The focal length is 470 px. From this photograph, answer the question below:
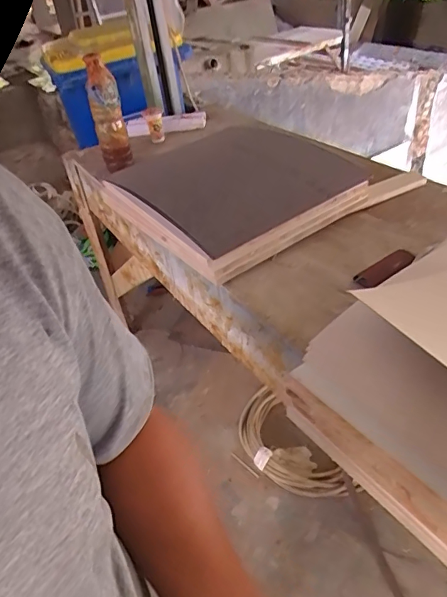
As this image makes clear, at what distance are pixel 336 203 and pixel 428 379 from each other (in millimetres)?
602

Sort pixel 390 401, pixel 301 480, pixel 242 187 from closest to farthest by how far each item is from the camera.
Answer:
pixel 390 401 < pixel 242 187 < pixel 301 480

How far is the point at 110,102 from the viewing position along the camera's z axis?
1310 millimetres

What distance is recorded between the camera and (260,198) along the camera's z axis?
3.955ft

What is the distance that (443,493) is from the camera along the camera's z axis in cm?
45.9

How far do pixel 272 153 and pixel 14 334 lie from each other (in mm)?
1038

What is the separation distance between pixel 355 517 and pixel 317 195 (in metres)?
0.91

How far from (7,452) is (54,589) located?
70 millimetres

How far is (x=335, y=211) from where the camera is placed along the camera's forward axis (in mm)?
983

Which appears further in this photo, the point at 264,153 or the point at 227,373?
the point at 227,373

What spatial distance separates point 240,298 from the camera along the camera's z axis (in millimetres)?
871

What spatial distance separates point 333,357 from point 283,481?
0.99 m

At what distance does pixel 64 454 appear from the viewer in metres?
0.23

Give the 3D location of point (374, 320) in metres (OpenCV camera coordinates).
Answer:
(0.167, 0.024, 0.520)

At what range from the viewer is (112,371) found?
13.43 inches

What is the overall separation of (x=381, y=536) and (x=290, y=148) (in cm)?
106.7

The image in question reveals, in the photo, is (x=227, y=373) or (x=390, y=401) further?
(x=227, y=373)

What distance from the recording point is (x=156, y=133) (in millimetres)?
1575

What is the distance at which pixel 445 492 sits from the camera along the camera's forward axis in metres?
0.46

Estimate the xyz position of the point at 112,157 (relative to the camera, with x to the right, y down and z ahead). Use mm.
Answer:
(-326, -415, 1386)

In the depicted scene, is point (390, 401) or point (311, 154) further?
point (311, 154)

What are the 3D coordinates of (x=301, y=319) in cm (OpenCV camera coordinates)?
(13.1, 3.5, 78.9)

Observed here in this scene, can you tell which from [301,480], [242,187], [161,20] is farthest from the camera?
[161,20]
